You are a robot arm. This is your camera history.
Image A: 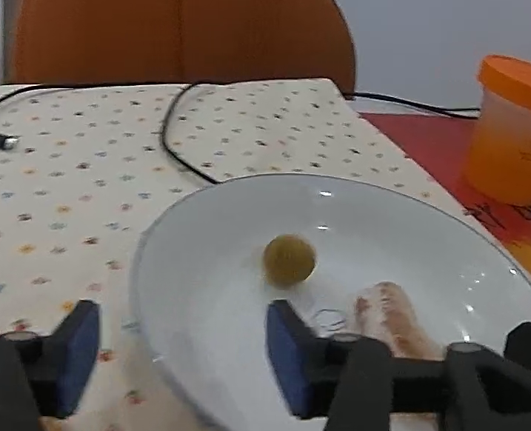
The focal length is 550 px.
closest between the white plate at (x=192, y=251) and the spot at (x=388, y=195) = The white plate at (x=192, y=251)
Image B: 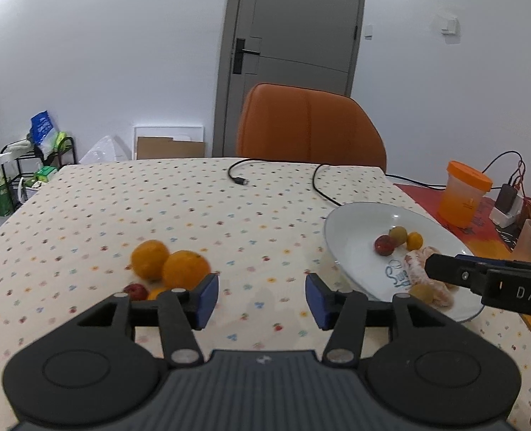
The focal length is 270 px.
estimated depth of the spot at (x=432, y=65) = 0.877 m
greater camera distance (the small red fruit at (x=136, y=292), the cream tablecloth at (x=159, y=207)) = The cream tablecloth
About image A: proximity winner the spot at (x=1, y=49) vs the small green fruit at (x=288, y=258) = The small green fruit at (x=288, y=258)
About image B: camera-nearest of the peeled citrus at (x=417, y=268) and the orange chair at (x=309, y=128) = The peeled citrus
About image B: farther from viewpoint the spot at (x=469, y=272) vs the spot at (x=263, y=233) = The spot at (x=263, y=233)
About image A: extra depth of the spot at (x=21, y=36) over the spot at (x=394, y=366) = 0.399 m
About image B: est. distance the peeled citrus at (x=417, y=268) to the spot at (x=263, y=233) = 0.183 m
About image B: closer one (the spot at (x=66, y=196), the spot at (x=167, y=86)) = The spot at (x=66, y=196)
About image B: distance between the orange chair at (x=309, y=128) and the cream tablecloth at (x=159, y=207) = 0.519 m
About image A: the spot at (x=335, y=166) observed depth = 0.439 m
